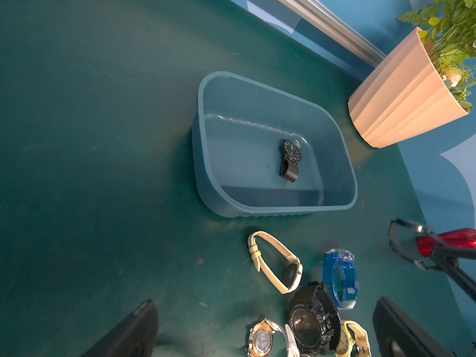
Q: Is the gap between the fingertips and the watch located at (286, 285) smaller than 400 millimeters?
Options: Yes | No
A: Yes
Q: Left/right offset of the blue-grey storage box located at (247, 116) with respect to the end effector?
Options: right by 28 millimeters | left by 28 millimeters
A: left by 28 millimeters
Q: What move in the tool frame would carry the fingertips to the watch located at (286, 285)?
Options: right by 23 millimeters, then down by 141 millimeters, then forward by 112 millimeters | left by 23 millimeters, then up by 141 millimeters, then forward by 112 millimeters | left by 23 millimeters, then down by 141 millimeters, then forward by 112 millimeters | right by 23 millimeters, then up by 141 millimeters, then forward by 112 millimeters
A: right by 23 millimeters, then down by 141 millimeters, then forward by 112 millimeters
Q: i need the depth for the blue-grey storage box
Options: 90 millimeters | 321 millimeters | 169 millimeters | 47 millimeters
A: 321 millimeters
